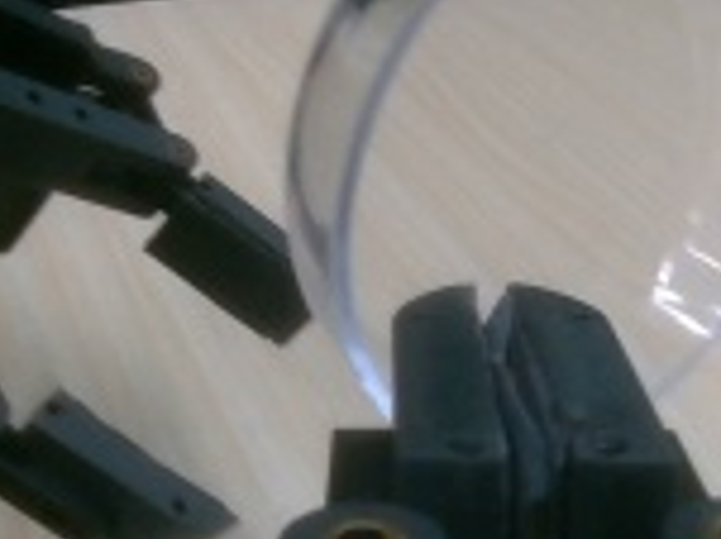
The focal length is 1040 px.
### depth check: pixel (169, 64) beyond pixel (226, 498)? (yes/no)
yes

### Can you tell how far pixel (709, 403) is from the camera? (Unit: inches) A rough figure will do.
12 in

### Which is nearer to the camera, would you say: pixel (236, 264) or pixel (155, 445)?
pixel (236, 264)

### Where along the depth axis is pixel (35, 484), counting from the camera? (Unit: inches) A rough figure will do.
7 in

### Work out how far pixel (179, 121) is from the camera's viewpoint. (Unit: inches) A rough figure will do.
17 in

